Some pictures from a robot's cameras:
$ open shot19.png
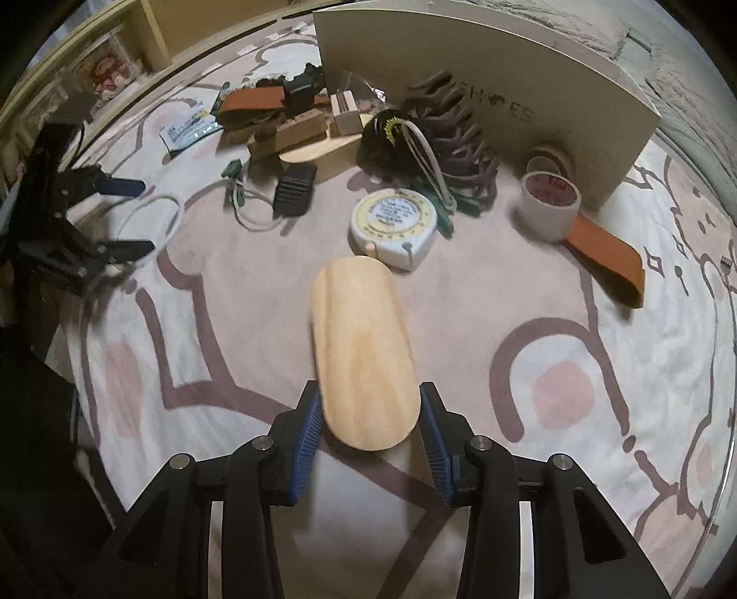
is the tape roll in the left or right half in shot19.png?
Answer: right
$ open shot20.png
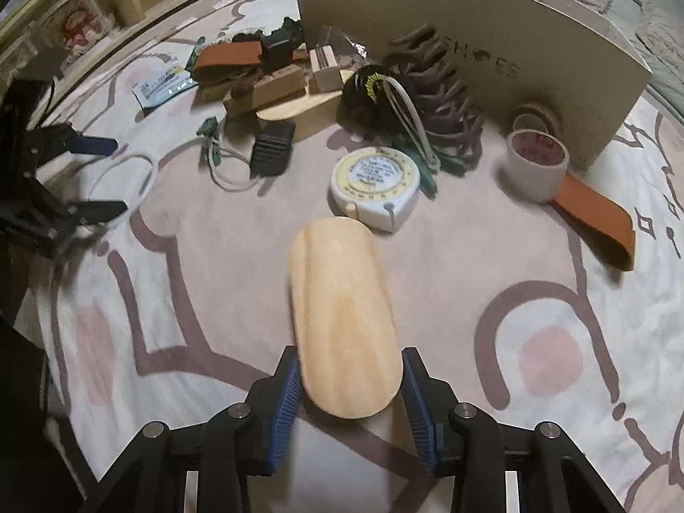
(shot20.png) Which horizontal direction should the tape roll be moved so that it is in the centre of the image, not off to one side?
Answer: left
